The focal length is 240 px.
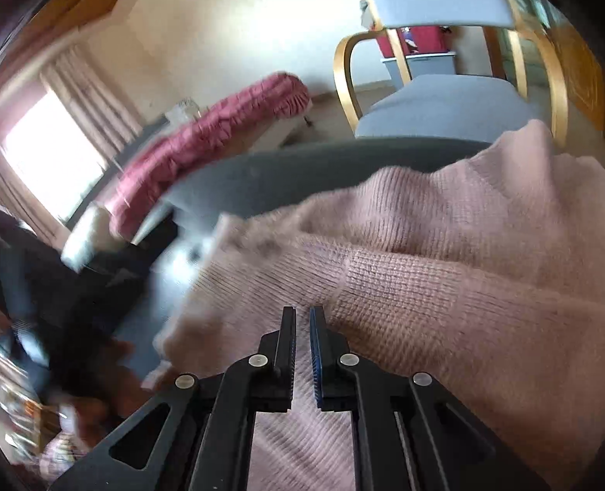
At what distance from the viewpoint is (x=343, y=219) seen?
15.8cm

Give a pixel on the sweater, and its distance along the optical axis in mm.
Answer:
(438, 273), 107 mm

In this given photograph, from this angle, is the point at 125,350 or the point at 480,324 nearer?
the point at 480,324

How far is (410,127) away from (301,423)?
0.48 meters

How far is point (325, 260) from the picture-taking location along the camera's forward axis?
0.449ft

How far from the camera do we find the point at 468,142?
197mm

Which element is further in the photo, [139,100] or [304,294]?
[139,100]

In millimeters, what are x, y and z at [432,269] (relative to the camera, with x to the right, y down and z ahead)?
(67, 12, 110)

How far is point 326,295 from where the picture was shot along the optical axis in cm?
12.7

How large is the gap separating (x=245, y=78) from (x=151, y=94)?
140.8 cm

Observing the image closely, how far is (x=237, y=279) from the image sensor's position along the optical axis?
15.7cm

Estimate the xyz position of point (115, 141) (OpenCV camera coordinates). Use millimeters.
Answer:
(-2286, -1309, 2057)

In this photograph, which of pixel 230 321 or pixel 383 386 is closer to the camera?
pixel 383 386

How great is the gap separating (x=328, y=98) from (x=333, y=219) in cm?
246.4

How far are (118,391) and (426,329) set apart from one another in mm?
192

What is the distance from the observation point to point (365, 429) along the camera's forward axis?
1.78 inches

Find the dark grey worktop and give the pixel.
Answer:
(303, 168)

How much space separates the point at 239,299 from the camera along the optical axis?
0.485ft

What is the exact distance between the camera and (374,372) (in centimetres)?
6.7
